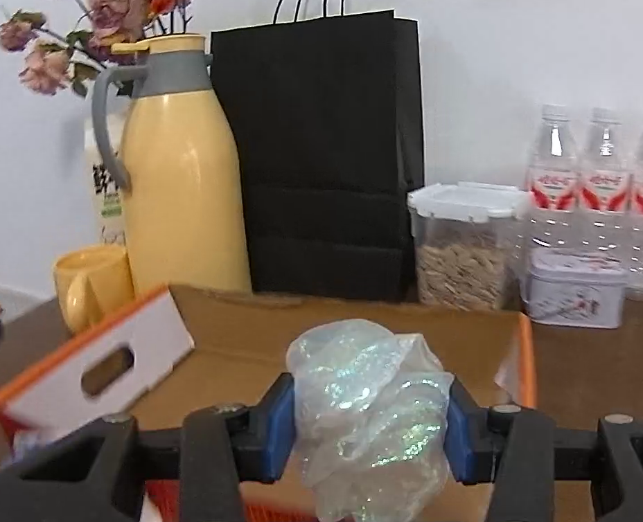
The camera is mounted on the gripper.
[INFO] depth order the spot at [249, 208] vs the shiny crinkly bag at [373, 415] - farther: spot at [249, 208]
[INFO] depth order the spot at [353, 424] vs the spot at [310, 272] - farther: spot at [310, 272]
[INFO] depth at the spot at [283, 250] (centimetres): 63.2
